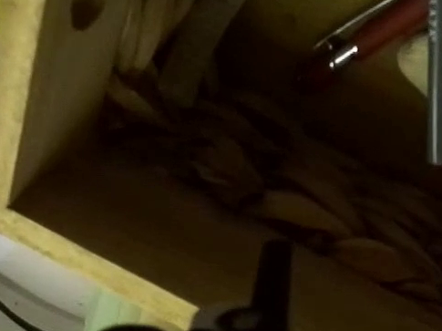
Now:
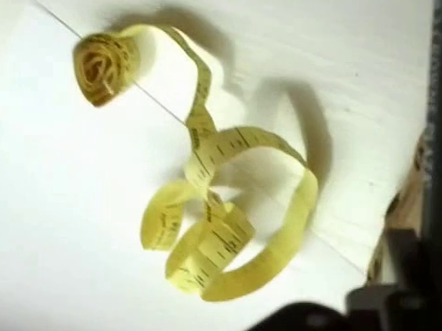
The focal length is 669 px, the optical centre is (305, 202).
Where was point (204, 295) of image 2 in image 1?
out of view
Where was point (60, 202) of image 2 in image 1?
out of view
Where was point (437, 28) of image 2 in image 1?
out of view
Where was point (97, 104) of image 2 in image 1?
out of view
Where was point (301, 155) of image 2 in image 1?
out of view
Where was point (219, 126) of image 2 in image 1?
out of view
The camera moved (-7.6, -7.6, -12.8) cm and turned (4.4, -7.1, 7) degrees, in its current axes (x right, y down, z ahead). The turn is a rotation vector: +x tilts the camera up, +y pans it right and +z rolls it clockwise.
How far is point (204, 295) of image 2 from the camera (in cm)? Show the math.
Match in image 1: out of view, so can't triangulate
Depth by eye ≈ 36.9 cm
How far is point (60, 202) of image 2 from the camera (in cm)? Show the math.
Match in image 1: out of view, so can't triangulate
Depth by eye ≈ 43.9 cm
